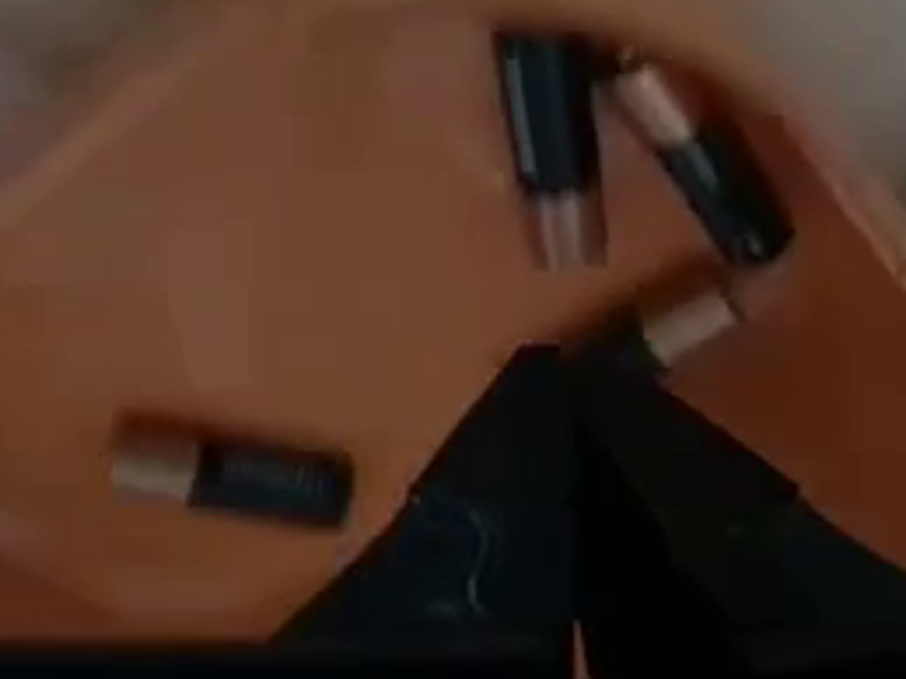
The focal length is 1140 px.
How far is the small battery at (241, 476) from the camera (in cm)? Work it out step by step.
Real span ≈ 4.6 cm
Endpoints: (114, 453), (352, 496)
Apparent span = √((352 - 114)² + (496 - 453)²) = 242 px
Distance = focal length · real span / apparent span = 1140 · 4.6 / 242 = 21.7 cm
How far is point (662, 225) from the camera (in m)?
0.193
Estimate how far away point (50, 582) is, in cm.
23.7
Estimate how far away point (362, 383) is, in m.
0.211
